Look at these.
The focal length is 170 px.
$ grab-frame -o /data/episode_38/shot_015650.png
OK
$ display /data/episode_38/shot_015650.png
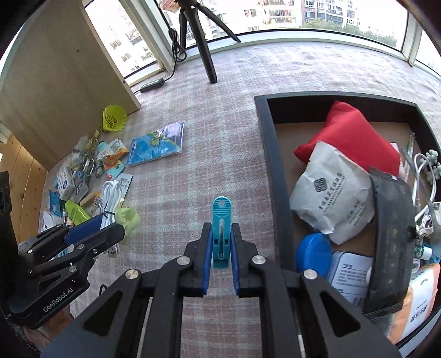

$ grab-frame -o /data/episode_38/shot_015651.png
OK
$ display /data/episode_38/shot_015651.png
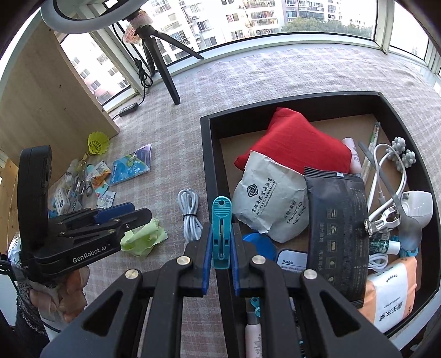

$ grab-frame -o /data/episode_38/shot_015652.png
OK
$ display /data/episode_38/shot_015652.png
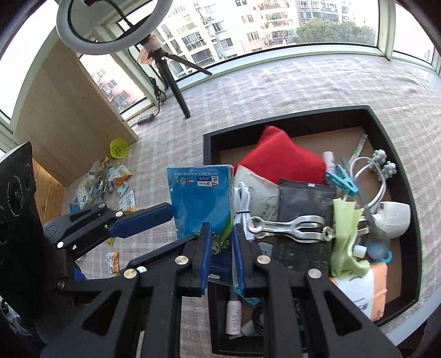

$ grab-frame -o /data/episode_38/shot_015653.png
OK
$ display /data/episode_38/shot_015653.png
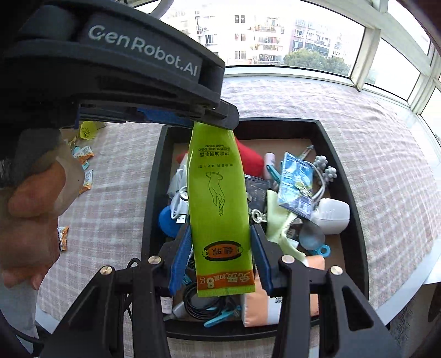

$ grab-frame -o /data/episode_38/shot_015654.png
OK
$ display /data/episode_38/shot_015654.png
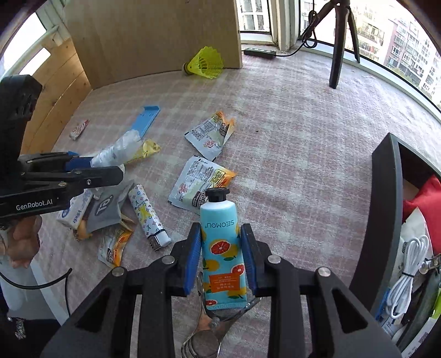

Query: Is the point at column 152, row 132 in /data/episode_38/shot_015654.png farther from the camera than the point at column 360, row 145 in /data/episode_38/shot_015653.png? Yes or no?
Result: no
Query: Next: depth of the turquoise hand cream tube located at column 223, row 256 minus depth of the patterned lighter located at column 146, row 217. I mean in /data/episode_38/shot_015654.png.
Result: about -7.5 cm
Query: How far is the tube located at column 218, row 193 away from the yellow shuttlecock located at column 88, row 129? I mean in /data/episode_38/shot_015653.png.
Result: about 49.6 cm
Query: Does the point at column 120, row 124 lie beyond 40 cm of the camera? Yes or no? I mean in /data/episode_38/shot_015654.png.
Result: no
